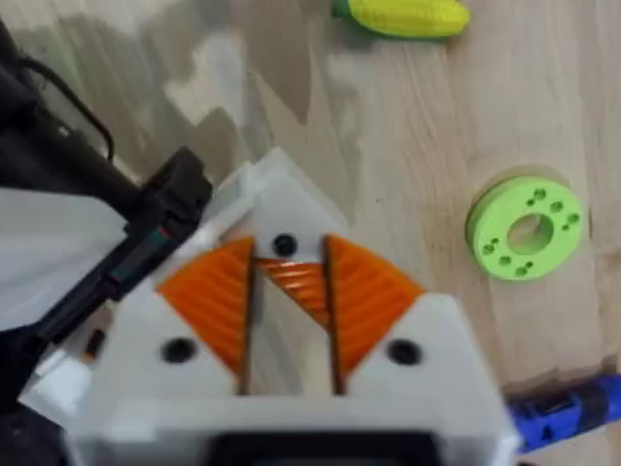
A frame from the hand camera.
Q1. Is it the spot at pixel (576,106) or the spot at pixel (397,382) that's farther from the camera?
A1. spot at pixel (576,106)

Q2. Is it the spot at pixel (484,399) or the spot at pixel (573,48) that's farther from the camera?
A2. spot at pixel (573,48)

Q3. Is it the spot at pixel (545,294) or the spot at pixel (330,219) that's farther from the camera?
A3. spot at pixel (545,294)

Q4. Camera distance of the spot at pixel (12,440) (cm)?
A4. 157.4

Q5. Distance from the spot at pixel (545,294) to the spot at pixel (573,48) (cm)?
A5. 21.0

